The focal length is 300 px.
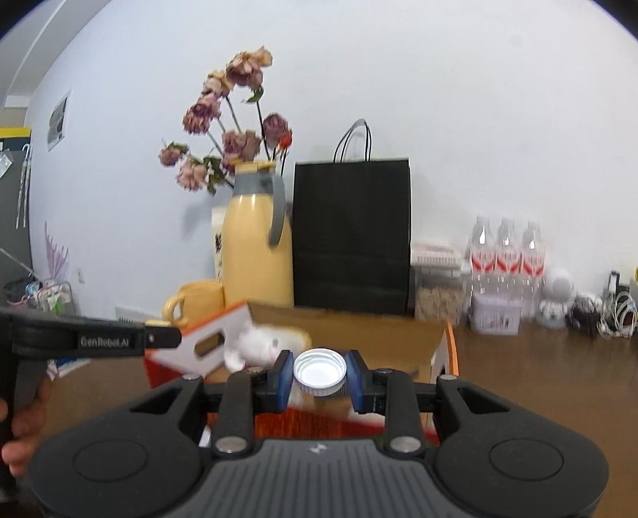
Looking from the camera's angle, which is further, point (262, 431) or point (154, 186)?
point (154, 186)

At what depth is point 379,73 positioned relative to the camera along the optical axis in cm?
57.7

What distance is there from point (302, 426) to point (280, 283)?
0.35 m

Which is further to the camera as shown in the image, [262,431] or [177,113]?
[177,113]

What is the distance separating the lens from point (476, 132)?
0.54 metres

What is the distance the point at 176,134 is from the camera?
0.82 m

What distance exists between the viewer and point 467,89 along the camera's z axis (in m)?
0.52

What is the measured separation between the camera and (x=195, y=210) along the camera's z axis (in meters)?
0.85

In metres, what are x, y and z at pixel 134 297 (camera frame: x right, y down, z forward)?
(-0.770, 0.040, 1.063)

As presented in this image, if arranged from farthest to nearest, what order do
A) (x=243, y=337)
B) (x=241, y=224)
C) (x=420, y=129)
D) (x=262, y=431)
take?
(x=420, y=129) > (x=241, y=224) > (x=243, y=337) > (x=262, y=431)

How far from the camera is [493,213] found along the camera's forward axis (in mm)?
576

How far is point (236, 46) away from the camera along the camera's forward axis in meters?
0.67

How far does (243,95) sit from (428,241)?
0.65 m

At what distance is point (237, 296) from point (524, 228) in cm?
64.2

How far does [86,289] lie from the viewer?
1.23 meters

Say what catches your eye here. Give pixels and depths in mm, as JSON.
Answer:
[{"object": "white ribbed plastic bottle cap", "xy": [319, 371], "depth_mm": 128}]

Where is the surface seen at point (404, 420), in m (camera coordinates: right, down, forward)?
(0.021, 0.033, 0.066)

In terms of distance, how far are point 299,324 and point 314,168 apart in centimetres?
34.1
